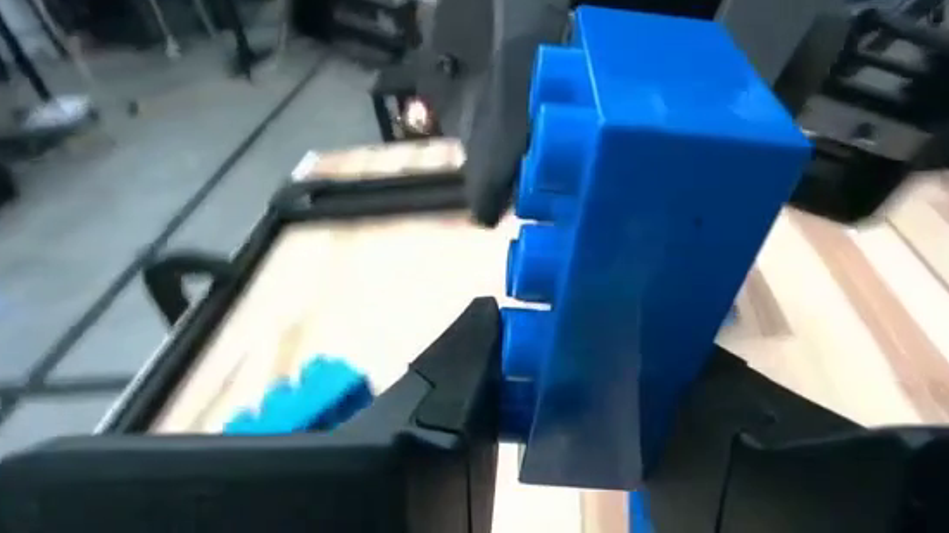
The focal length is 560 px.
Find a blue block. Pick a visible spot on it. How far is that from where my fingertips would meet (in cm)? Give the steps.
Where the fingertips would meet: pixel (555, 324), depth ≈ 11.0 cm
Blue block: pixel (665, 161), depth ≈ 5.6 cm
Ahead = object depth − fingertip depth = 5.6 − 11.0 = -5.4 cm
Right of the fingertips ≈ 0.6 cm
Down from the fingertips ≈ -2.6 cm
Straight-line distance = √(ahead² + right² + down²) = √((-5.4)² + 0.6² + (-2.6)²) = 6.0 cm
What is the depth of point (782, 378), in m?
0.389
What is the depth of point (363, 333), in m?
0.481
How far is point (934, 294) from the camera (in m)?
0.434
